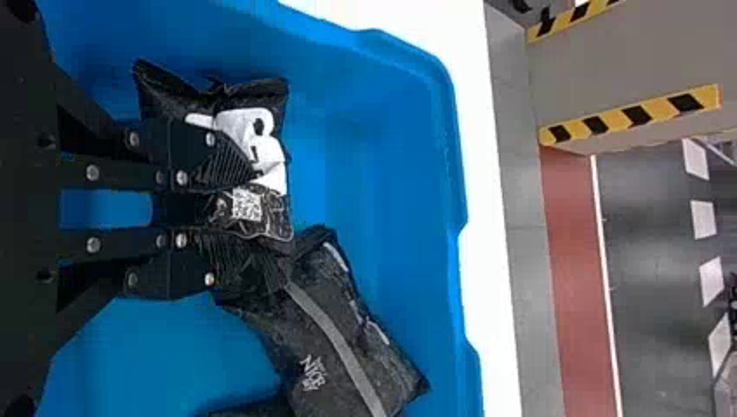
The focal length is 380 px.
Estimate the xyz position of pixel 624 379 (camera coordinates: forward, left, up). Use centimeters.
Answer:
(286.9, -192.2, -132.9)

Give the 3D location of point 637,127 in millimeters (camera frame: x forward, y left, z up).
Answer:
(1944, -1364, 411)

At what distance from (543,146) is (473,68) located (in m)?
2.13

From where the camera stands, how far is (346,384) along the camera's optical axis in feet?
0.72

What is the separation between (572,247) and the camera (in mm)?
2453

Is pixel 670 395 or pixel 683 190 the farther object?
pixel 683 190

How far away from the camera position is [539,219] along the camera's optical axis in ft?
7.02

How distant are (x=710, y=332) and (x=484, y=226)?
6.84m

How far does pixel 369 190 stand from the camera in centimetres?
29.7

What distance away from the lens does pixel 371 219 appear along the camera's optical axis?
29.7cm

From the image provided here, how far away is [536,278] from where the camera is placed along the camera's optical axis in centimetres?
205.0

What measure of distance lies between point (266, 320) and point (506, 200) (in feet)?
6.12

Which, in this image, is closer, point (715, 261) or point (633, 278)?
point (633, 278)

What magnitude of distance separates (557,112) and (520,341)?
4.217 feet

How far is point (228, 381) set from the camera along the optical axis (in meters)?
0.22

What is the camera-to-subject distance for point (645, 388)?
318.2cm

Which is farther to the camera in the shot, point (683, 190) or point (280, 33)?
point (683, 190)
